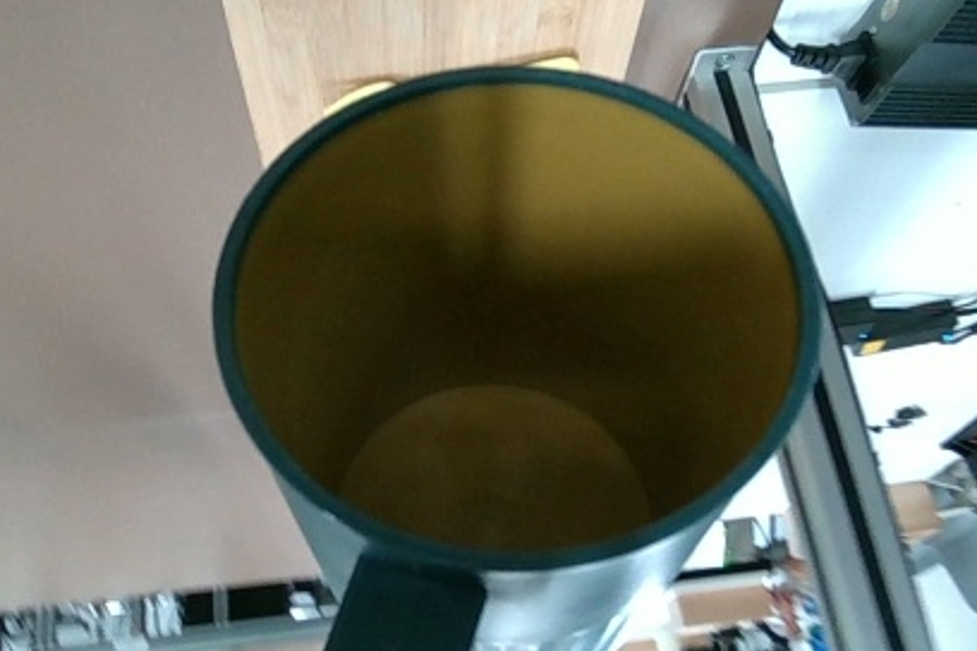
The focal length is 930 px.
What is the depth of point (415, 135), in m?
0.164
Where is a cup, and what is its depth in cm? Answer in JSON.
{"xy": [511, 281], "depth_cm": 19.4}
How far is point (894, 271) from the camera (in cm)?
93.3
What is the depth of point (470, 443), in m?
0.221
